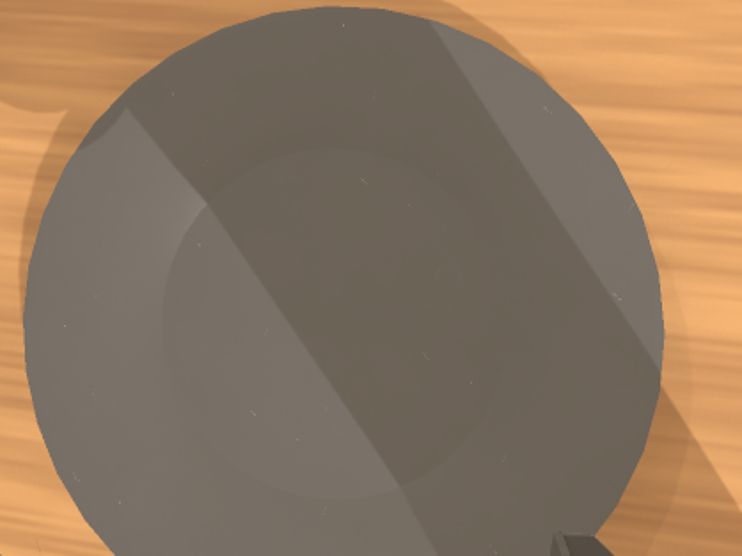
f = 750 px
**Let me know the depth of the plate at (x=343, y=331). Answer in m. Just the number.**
0.234

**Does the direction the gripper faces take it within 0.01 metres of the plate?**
nope

